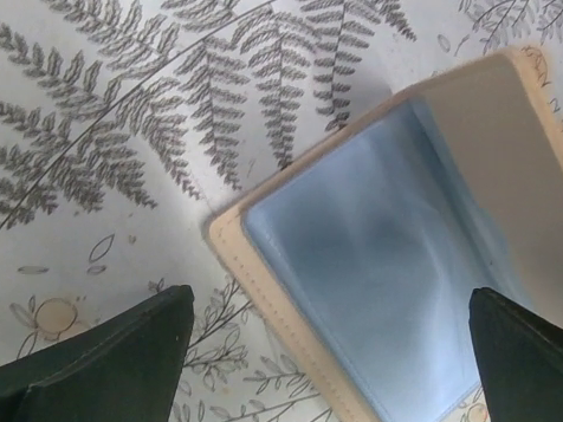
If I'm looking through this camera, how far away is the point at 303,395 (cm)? approx. 16.5 cm
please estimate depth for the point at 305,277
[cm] approx. 16.1 cm
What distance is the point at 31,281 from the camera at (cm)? approx. 14.4 cm
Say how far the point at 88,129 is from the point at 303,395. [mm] approx. 104 mm
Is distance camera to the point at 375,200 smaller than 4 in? no
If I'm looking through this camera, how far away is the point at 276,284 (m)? approx. 0.162 m
